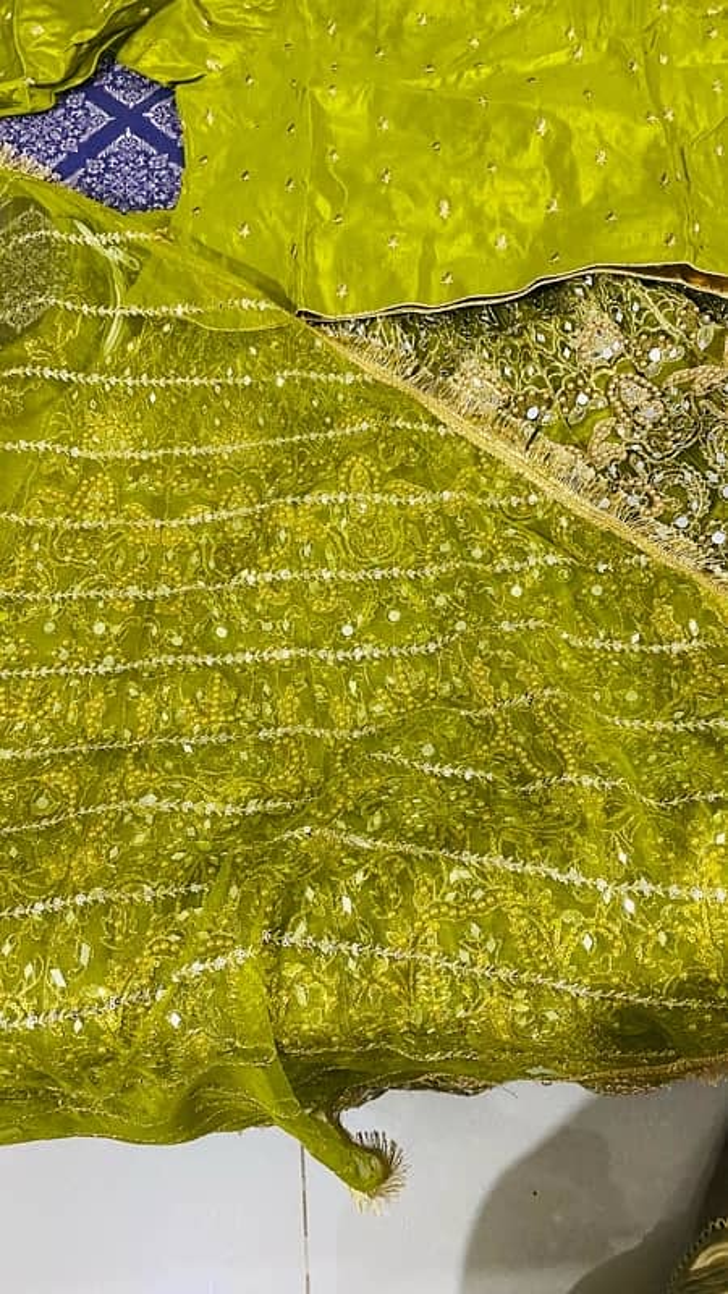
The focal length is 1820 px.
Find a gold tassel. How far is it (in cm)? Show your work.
Position in the image: (392, 1176)
Endpoints: (377, 1213), (385, 1133)
Size in the image = sqrt((385 - 377)^2 + (1213 - 1133)^2) = 80 px
True size: about 6.0 cm
Depth = focal length * true size / size in the image = 1820 * 6.0 / 80 = 136.5 cm
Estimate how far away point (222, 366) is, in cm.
135.5
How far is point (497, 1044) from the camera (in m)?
1.201
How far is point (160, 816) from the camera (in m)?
1.218
